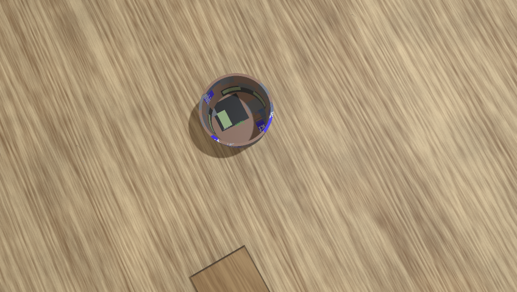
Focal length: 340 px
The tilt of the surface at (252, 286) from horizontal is 0°.
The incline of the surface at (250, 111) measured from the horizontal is 0°.
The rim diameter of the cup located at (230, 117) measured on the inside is 0.059 m.
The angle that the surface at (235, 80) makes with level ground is 87°.
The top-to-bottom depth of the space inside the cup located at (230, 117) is 0.043 m.
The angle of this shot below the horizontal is 84°.
